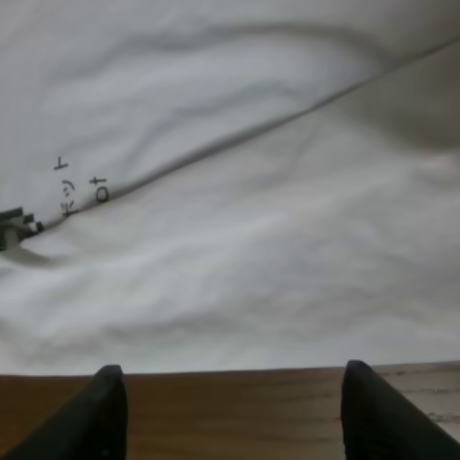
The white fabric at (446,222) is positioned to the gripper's right.
